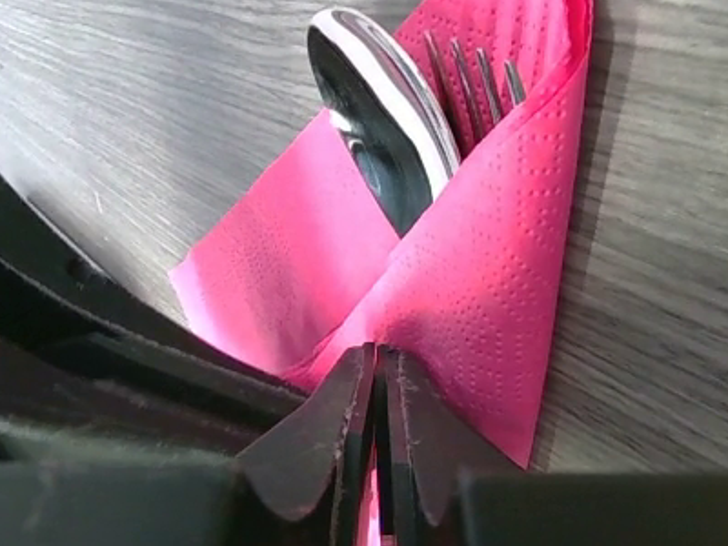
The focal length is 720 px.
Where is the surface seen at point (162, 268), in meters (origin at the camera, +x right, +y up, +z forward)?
(-0.077, 0.002, 0.275)

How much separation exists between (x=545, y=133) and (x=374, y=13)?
0.050 meters

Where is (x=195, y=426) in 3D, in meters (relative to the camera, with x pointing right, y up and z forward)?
(-0.036, -0.033, 0.152)

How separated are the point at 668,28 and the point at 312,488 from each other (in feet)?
0.235

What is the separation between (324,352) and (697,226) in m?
0.094

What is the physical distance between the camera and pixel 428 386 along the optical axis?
11.9 centimetres

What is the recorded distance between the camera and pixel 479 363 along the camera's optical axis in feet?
0.410

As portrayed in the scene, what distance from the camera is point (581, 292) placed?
0.114 m

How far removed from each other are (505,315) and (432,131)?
33 millimetres

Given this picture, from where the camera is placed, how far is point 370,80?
0.377ft

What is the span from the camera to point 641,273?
10.3 centimetres

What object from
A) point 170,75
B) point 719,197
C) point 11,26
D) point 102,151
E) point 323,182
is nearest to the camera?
point 719,197

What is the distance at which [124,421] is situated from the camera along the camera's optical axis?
0.146 meters

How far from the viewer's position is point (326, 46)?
0.382 feet

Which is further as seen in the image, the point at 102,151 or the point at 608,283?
the point at 102,151

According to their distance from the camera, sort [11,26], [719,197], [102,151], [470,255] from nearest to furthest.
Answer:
[719,197] < [470,255] < [102,151] < [11,26]

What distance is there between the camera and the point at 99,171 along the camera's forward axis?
305 mm

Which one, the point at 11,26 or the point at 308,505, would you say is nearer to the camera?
the point at 308,505

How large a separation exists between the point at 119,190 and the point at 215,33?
4.80 inches

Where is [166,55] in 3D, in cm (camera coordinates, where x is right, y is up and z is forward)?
(-5.9, 6.5, 21.5)

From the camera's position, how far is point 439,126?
118 millimetres

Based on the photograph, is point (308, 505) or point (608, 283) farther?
point (608, 283)

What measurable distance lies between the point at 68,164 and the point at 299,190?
0.213 meters
